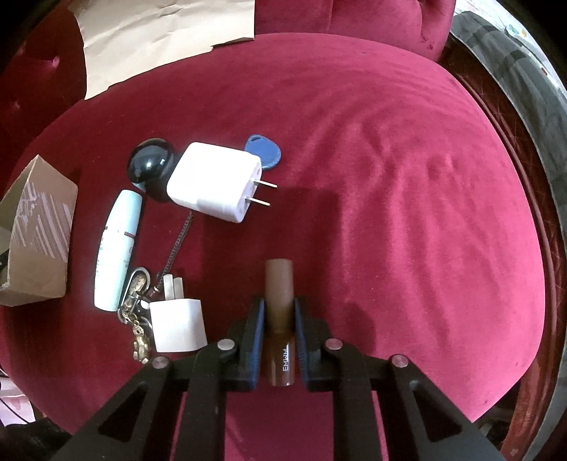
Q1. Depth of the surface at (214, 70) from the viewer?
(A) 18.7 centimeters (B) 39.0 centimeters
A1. A

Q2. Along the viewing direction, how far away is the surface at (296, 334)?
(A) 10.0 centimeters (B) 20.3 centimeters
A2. A

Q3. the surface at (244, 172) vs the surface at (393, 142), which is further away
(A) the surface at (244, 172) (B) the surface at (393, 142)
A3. B

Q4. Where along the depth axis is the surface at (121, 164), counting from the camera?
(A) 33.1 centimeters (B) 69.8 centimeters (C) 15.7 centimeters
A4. C

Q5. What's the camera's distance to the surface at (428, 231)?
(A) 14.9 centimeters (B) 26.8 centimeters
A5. A

